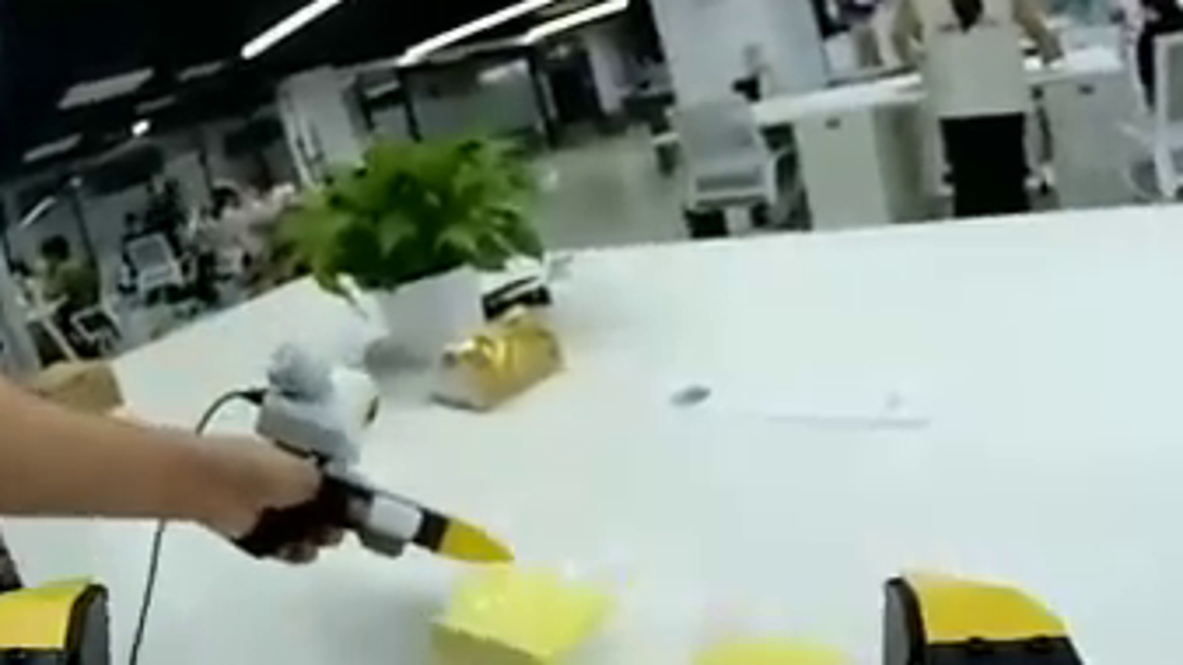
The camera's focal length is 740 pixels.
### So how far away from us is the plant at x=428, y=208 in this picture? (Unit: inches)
38 in

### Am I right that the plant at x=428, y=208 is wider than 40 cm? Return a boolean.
false

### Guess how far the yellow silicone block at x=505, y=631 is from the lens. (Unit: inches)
15 in

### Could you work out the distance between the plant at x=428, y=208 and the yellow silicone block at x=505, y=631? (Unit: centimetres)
65 cm

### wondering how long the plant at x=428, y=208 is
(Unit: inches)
14 in

